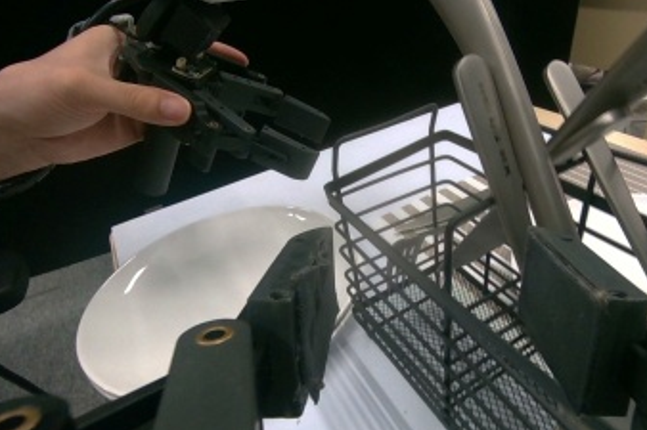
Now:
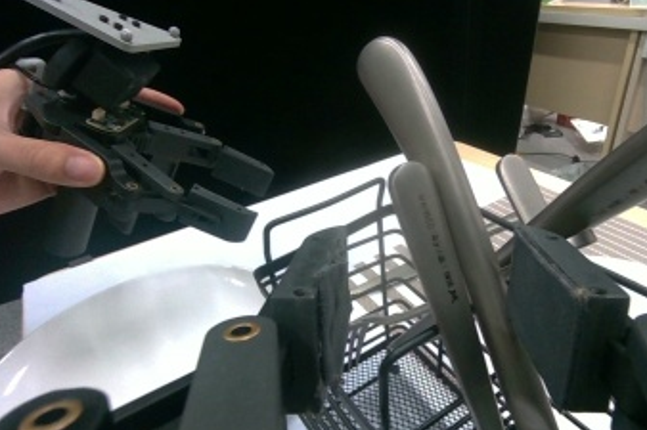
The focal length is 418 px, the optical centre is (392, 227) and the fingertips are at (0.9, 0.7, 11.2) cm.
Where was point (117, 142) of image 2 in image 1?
[197, 88]
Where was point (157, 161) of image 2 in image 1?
[230, 106]
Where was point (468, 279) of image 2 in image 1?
[519, 155]
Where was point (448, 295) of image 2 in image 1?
[503, 169]
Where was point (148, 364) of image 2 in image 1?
[224, 288]
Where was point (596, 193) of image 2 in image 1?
[632, 70]
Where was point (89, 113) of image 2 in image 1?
[173, 62]
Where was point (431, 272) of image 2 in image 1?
[488, 149]
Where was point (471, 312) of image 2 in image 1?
[523, 190]
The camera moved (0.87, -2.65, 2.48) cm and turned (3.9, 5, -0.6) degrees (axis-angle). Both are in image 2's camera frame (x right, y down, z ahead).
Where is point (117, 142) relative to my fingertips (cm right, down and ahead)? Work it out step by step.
In image 1: (197, 88)
Lens distortion: small
Corrected for the turn = (197, 88) rotated by (-3.9, -5, 0.6) degrees = (157, 111)
Disparity in x = 157 − 117 = 40 px
Pixels from centre = 157 − 392 = -235 px
Depth = (focal length × move right − pixels from centre × move ahead) / disparity = (418 × 0.87 − (-235) × 2.48) / 40 = (363.66 − (-582.8)) / 40 = 946.46 / 40 = 23.7 cm
Right of the camera = (x − centre x) × depth / focal length = (117 − 392) × 23.7 / 418 = -15.6 cm
Down from the camera = (y − centre y) × depth / focal length = (142 − 227) × 23.7 / 418 = -4.8 cm
Offset = (right, down, depth) − fingertips = (-15.6, -4.8, 23.7) − (0.9, 0.7, 11.2) = (-16.5, -5.5, 12.5) cm
Between the fingers? no
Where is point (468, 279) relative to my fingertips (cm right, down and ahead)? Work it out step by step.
In image 1: (519, 155)
Lens distortion: small
Corrected for the turn = (519, 155) rotated by (-3.9, -5, 0.6) degrees = (480, 186)
Disparity in y = 186 − 279 = -93 px
Pixels from centre = 186 − 227 = -41 px
Depth = (focal length × move down − pixels from centre × move ahead) / disparity = (418 × (-2.65) − (-41) × 2.48) / (-93) = (-1107.7 − (-101.68)) / (-93) = -1006.02 / (-93) = 10.8 cm
Right of the camera = (x − centre x) × depth / focal length = (468 − 392) × 10.8 / 418 = 2.0 cm
Down from the camera = (y − centre y) × depth / focal length = (279 − 227) × 10.8 / 418 = 1.3 cm
Offset = (right, down, depth) − fingertips = (2.0, 1.3, 10.8) − (0.9, 0.7, 11.2) = (1.1, 0.6, -0.4) cm
Between the fingers? yes
